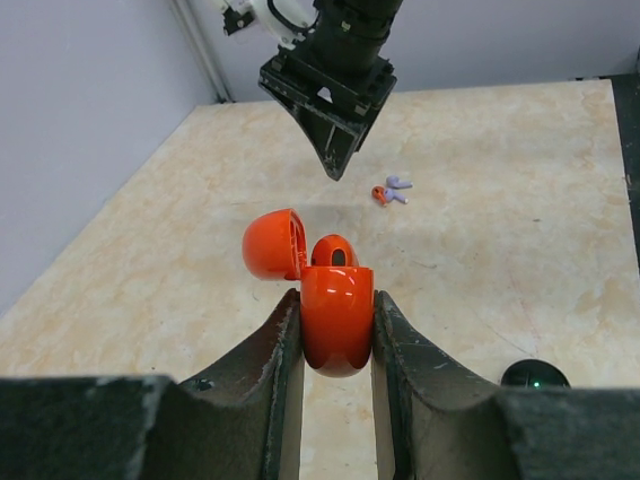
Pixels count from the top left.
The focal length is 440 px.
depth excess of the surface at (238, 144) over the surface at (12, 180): 14.3 centimetres
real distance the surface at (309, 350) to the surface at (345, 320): 1.4 centimetres
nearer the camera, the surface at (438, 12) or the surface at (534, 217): The surface at (534, 217)
